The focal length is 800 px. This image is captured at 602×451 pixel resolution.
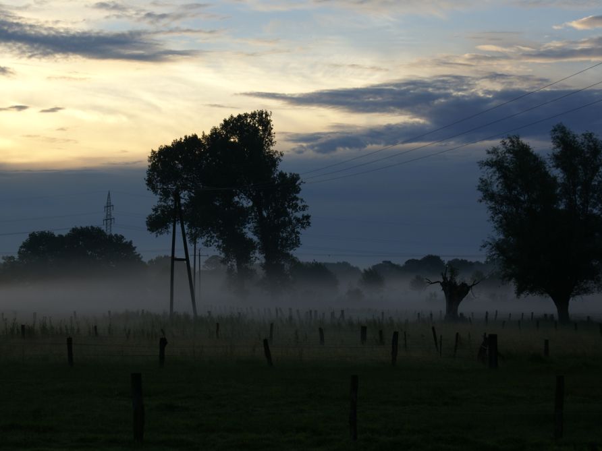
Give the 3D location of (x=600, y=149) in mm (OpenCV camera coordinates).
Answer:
(23641, -5971, 63141)

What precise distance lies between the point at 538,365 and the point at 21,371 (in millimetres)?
19470

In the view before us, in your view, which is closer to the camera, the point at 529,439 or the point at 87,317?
the point at 529,439

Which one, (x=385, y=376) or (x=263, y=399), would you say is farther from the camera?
(x=385, y=376)

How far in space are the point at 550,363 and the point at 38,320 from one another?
168ft

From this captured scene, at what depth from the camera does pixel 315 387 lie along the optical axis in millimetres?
24395

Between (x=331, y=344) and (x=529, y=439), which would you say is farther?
(x=331, y=344)

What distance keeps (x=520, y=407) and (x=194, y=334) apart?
2594 cm

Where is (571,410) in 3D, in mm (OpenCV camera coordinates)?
(7258, 4972, 21406)

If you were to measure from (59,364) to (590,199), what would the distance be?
46560 mm

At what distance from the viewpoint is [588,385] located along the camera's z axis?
26519mm

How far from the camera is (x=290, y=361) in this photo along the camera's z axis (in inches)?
1236

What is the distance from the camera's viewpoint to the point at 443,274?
72237mm

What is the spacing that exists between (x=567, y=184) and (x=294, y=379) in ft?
142

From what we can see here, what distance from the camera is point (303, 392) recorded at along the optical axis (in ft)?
77.6

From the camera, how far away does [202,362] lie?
31.0 meters

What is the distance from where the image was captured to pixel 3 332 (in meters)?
43.8

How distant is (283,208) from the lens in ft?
260

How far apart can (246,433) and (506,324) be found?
1850 inches

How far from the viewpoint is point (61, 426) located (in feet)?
60.4

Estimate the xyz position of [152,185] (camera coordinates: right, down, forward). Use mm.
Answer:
(-14723, -4005, 78690)

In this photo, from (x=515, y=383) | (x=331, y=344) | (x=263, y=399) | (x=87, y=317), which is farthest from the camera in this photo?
(x=87, y=317)

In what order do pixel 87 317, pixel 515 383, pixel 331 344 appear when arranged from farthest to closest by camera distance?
pixel 87 317
pixel 331 344
pixel 515 383
